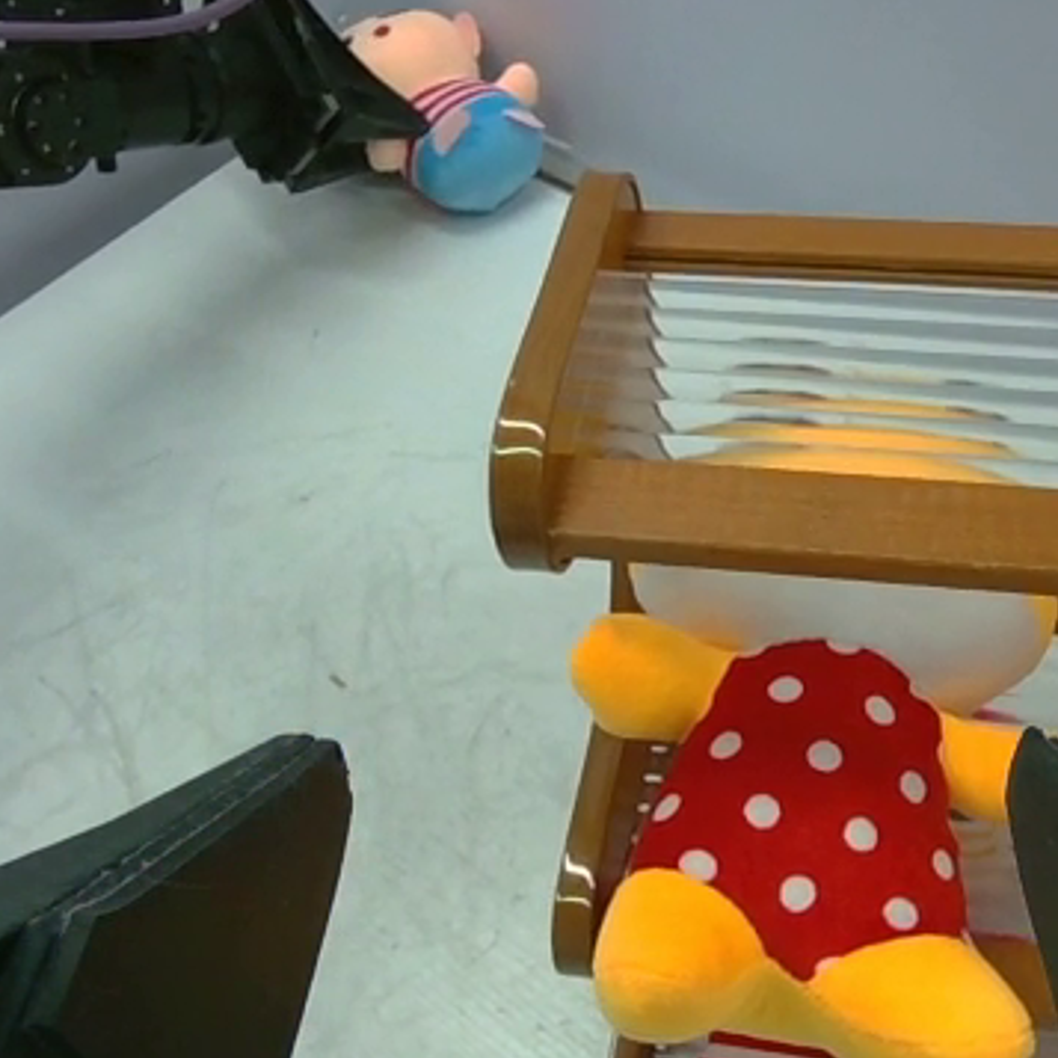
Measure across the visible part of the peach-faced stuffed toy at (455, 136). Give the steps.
Physical size ≈ 13.9 cm
Edges: (434, 12), (469, 211)
Size in the image = √((469 - 434)² + (211 - 12)²) = 202 px
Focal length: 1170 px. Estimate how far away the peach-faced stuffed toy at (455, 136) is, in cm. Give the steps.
Distance = focal length × physical size / size in the image = 1170 × 13.9 / 202 = 80.5 cm
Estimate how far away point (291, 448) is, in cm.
65.6
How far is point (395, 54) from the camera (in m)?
0.744
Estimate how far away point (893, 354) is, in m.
0.265
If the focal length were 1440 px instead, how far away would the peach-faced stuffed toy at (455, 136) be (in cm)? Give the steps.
Distance = focal length × physical size / size in the image = 1440 × 13.9 / 202 = 99.1 cm
